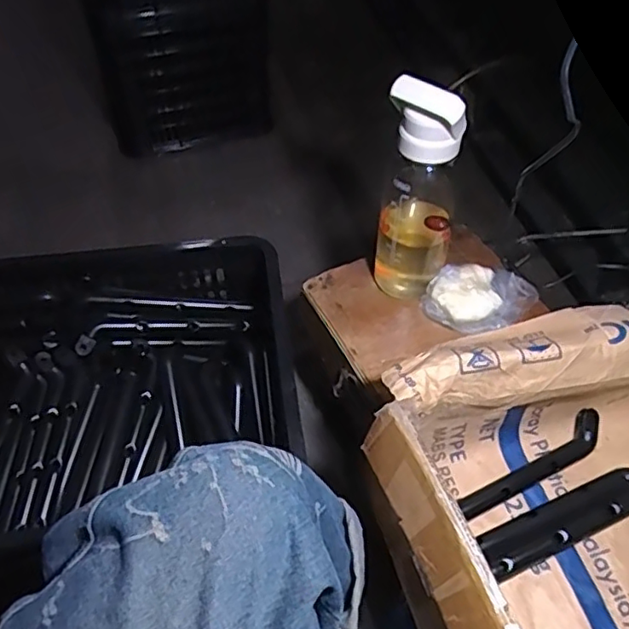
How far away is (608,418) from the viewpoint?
684mm

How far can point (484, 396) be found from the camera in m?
0.596

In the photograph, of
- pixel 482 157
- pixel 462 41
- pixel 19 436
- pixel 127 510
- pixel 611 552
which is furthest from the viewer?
pixel 462 41

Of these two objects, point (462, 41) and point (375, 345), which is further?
point (462, 41)

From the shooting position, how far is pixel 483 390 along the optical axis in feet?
1.938

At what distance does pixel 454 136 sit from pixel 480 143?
2.104ft

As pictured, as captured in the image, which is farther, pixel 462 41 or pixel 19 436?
pixel 462 41

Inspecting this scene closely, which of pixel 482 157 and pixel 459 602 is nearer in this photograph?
pixel 459 602

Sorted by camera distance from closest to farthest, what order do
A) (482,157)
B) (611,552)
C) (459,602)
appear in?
(459,602) → (611,552) → (482,157)

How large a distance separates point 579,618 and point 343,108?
125.4 cm

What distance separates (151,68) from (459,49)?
723 millimetres

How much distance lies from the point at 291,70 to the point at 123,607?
3.927 ft

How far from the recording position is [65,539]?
0.438 m

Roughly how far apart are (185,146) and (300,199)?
29.0cm

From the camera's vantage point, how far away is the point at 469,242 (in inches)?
34.85

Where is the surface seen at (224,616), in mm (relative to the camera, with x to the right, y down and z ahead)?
(-57, 193, 390)

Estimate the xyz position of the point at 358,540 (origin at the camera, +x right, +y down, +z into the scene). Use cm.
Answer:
(4.2, 21.7, 58.7)

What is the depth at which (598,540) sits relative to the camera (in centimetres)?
61.4

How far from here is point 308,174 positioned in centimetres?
129.2

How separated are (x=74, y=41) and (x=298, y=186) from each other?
1.614 feet

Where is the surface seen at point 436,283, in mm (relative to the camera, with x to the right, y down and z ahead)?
(151, -39, 756)

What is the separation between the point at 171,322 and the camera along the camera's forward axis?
0.779 m

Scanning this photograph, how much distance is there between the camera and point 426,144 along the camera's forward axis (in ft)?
2.058
